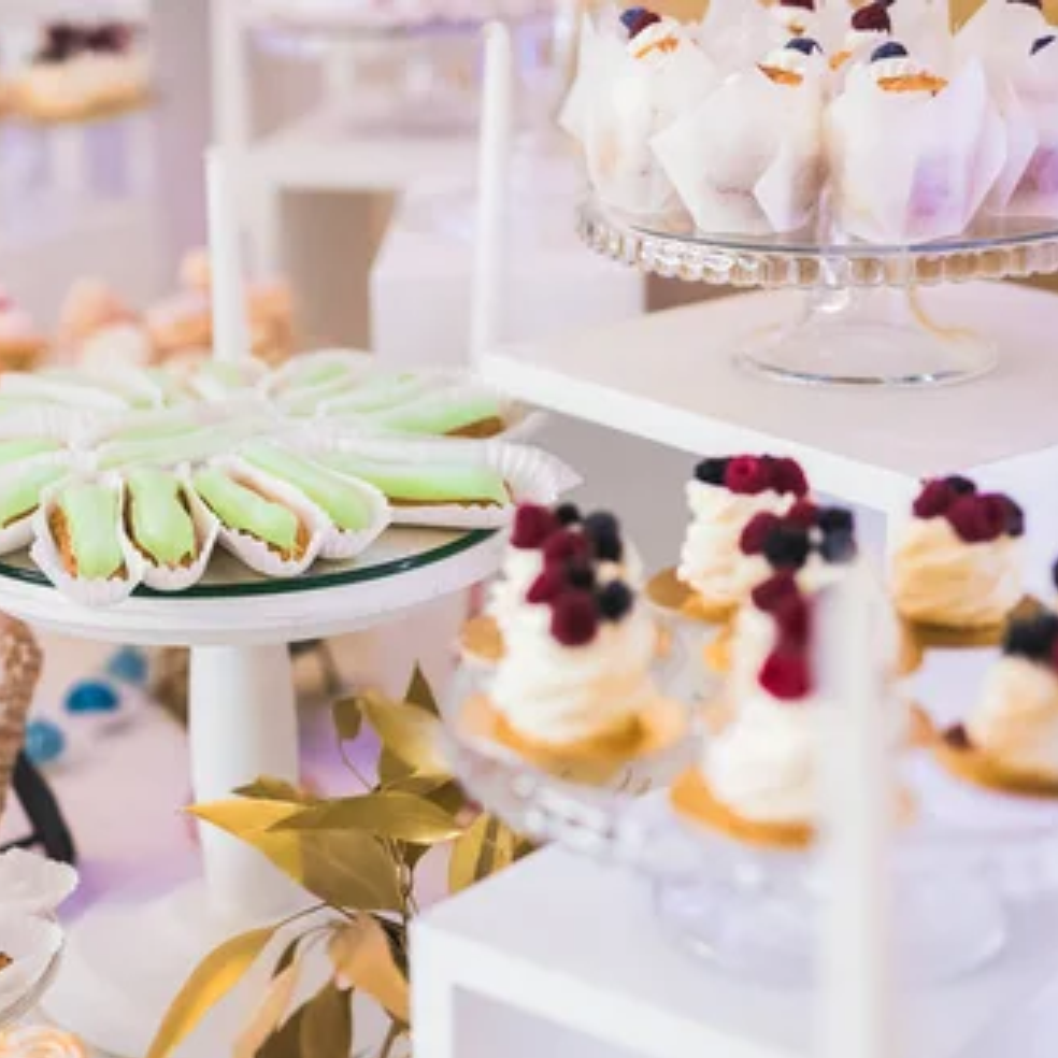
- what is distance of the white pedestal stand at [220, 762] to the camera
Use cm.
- Around 190.9 centimetres.
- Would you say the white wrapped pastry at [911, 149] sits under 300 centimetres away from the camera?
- yes
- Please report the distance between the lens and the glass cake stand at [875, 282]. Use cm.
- I'd say 171.7 centimetres.
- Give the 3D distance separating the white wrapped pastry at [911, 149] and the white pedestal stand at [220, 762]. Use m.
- Looks like 0.486 metres.
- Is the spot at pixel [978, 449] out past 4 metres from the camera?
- no
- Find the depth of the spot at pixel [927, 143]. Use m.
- The depth is 1.674 metres.
